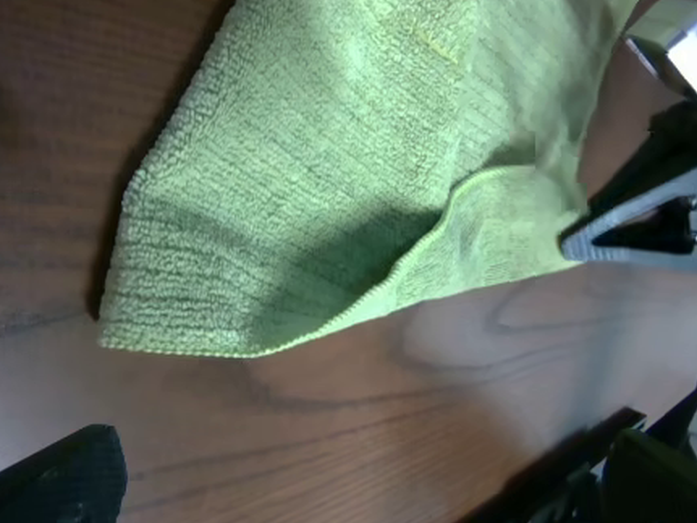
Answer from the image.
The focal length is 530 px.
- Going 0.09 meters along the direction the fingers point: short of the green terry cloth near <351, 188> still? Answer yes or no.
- yes
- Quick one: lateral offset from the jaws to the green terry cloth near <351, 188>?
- 0.002 meters to the left
